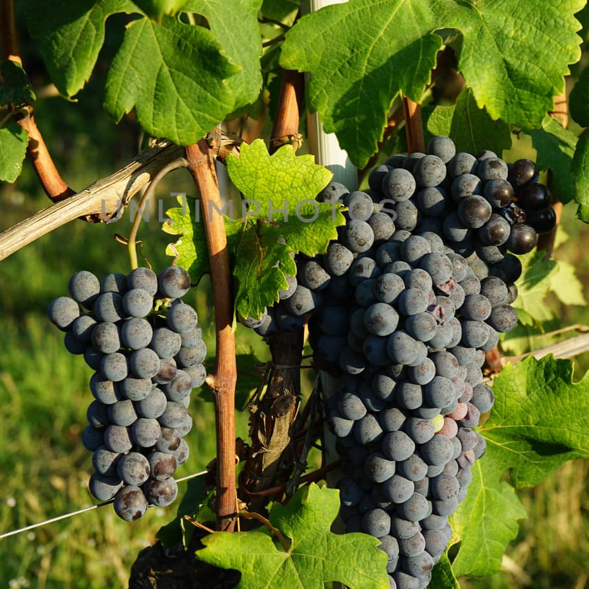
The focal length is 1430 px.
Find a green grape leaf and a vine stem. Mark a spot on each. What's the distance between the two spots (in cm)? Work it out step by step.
Green grape leaf: pixel (149, 47), depth: about 65.9 cm
Vine stem: pixel (222, 334), depth: about 72.3 cm
Difference in the image plane: about 14.2 cm
Depth difference = 72.3 - 65.9 = 6.4 cm
Distance = sqrt(difference in the image plane^2 + depth difference^2) = sqrt(14.2^2 + 6.4^2) = 15.6 cm
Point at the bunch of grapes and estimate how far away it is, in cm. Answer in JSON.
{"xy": [414, 346], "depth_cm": 69.3}
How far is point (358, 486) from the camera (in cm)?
74.7
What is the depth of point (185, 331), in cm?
71.4
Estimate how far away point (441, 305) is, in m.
0.708
